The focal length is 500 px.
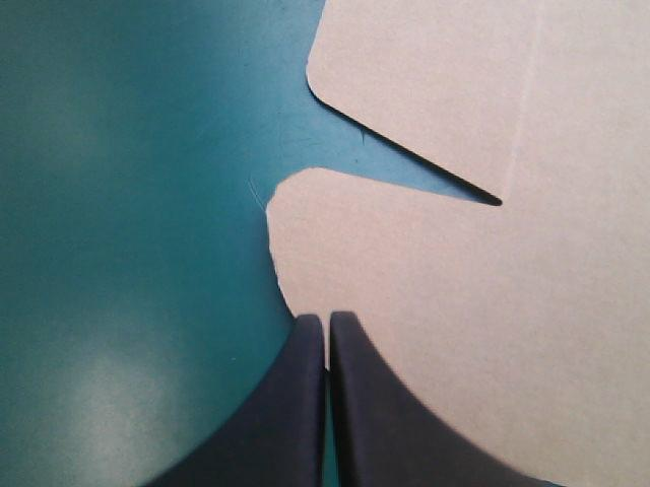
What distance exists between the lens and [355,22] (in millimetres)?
231

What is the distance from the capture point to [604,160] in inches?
8.52

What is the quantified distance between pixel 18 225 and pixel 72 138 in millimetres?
43

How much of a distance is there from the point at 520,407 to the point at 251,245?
122 millimetres

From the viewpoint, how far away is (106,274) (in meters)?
0.21

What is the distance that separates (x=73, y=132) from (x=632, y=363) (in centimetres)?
24.8

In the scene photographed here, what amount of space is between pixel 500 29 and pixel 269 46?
105 millimetres

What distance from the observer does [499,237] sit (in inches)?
8.24

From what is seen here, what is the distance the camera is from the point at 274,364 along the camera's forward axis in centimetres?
9.2

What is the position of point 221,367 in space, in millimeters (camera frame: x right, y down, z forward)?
(-39, 59, 197)

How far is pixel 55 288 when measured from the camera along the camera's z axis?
20.5 cm

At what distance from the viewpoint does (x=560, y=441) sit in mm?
190

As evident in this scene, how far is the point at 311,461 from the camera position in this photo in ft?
0.21

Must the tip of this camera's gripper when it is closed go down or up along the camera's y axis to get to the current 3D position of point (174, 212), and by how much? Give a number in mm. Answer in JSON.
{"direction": "up", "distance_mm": 34}

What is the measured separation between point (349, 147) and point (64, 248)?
0.13 meters

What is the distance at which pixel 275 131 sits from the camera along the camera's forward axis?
22.0 centimetres

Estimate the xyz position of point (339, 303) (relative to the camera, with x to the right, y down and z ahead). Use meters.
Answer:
(0.008, 0.035, 0.202)

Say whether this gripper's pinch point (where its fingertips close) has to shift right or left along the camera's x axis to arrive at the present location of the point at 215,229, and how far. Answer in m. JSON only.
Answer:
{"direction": "left", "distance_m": 0.046}

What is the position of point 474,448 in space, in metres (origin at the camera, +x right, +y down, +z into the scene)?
(0.020, 0.030, 0.066)

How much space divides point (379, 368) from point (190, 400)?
129 millimetres

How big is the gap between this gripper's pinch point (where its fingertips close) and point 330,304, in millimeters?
82

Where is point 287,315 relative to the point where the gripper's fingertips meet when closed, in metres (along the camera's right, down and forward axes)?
(-0.015, 0.008, 0.082)
